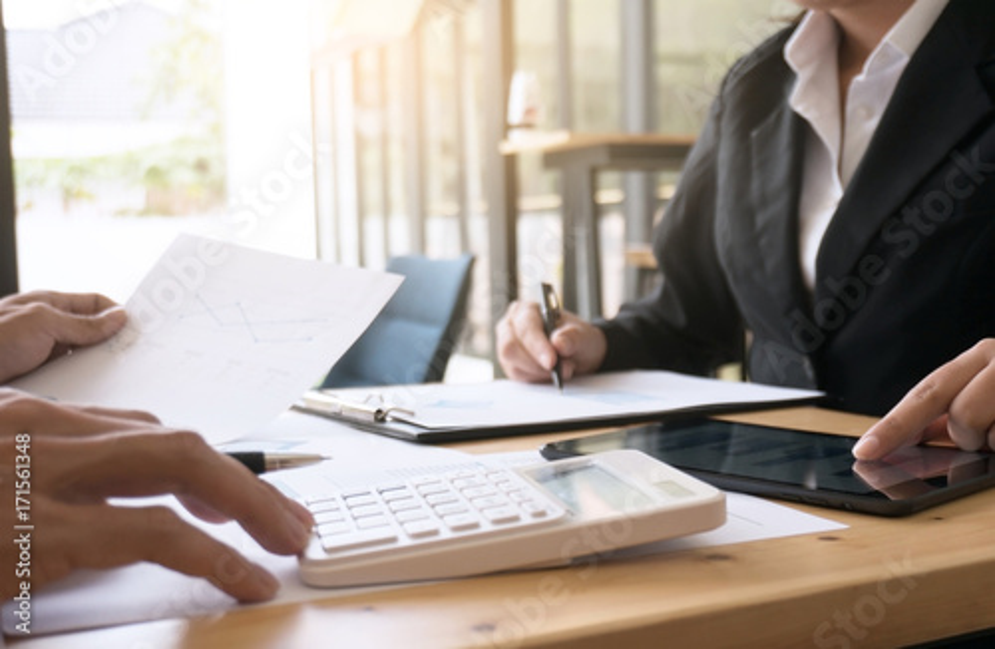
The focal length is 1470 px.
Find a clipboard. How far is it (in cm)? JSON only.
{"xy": [542, 403], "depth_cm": 85.3}
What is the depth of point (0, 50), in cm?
122.9
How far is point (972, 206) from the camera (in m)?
0.901
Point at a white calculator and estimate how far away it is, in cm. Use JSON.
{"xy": [504, 518], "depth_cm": 58.0}
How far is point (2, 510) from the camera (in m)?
0.556
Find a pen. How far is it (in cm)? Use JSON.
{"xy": [552, 325], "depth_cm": 93.2}
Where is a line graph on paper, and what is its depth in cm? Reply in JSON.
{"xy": [221, 339], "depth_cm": 77.3}
